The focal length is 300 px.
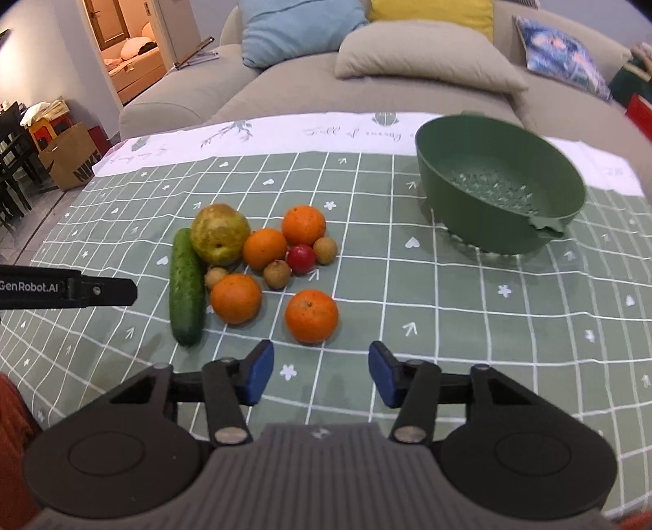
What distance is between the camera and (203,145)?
0.51 m

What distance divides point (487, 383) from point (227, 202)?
1.241 feet

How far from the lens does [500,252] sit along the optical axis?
0.868 feet

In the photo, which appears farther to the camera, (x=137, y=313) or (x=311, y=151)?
(x=311, y=151)

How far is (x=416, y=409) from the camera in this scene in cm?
6.7

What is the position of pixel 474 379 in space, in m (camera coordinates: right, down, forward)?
(0.045, 0.031, 0.080)

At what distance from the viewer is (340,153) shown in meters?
0.42

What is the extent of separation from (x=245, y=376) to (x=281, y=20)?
1095mm

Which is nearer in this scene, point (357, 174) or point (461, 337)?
point (461, 337)

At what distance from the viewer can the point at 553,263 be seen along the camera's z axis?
0.26 metres

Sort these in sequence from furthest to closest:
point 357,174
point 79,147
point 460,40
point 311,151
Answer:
point 79,147 > point 460,40 > point 311,151 > point 357,174

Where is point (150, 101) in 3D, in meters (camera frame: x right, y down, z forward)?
(-0.463, -0.466, 0.626)

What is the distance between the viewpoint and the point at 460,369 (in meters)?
0.22

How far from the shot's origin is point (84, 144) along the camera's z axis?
1305 millimetres

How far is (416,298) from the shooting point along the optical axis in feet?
0.87

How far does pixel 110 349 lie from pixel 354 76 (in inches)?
27.60

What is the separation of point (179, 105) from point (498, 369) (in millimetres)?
828

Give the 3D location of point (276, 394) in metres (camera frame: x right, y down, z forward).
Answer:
(-0.037, 0.096, 0.232)

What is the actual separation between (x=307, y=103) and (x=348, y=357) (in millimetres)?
528

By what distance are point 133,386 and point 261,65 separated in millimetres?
1049

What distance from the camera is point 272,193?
384 mm

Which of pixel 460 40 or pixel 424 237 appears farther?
pixel 460 40

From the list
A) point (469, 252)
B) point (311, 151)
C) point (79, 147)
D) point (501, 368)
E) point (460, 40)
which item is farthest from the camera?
point (79, 147)
